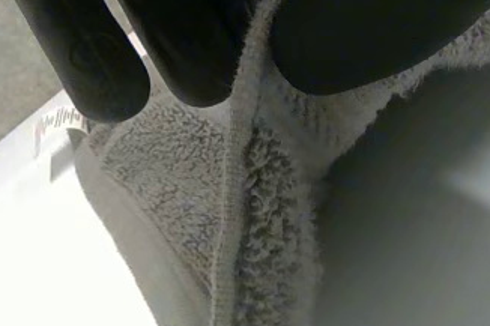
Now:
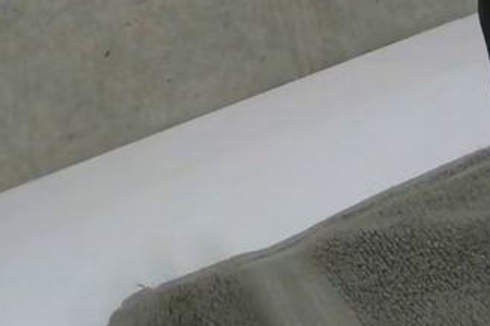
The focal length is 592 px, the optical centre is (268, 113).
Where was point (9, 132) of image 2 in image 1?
[18, 50]
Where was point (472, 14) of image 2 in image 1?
out of view
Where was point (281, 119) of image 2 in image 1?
out of view
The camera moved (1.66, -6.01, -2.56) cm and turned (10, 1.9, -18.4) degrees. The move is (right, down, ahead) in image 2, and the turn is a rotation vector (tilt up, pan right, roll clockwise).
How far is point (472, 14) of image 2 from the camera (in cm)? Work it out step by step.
In image 1: out of view, so can't triangulate
Depth by eye ~ 75.2 cm
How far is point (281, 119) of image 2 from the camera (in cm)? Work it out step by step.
In image 1: out of view, so can't triangulate
Depth by eye ~ 58.2 cm
